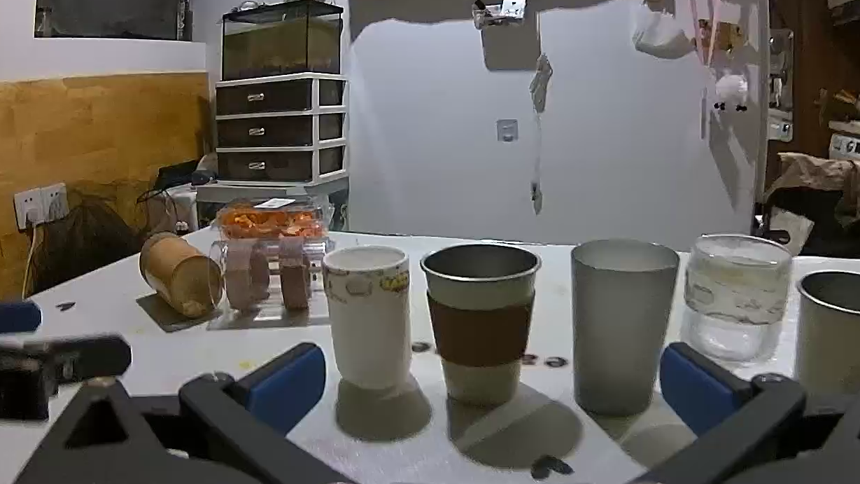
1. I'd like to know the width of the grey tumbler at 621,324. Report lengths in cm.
I'd put it at 6.3 cm.
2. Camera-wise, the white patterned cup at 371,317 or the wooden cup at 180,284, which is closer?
The white patterned cup, I think.
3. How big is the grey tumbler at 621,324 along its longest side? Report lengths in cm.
It's about 12.8 cm long.
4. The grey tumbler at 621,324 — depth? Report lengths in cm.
Looks like 32.2 cm.
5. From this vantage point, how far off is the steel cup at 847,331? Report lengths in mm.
Estimated at 253 mm.
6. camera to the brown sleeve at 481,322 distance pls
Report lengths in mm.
Maybe 335 mm.
